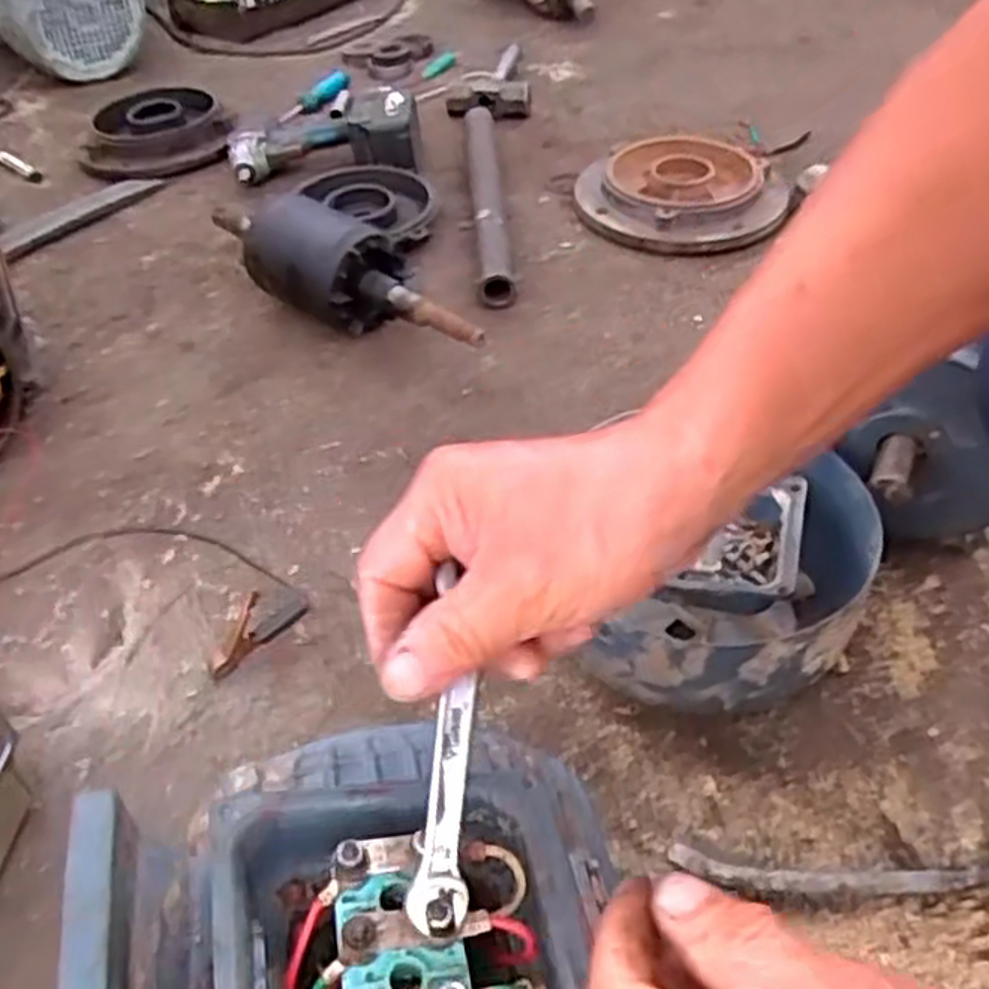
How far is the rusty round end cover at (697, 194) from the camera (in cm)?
109.3
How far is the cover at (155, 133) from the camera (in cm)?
131.1
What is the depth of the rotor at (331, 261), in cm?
97.3
